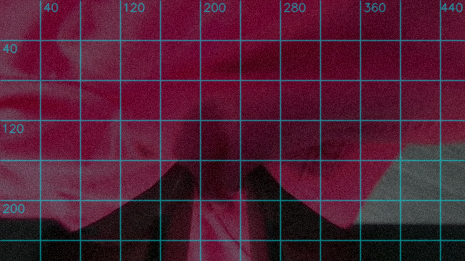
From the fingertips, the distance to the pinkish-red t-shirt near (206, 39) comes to 5.1 centimeters.
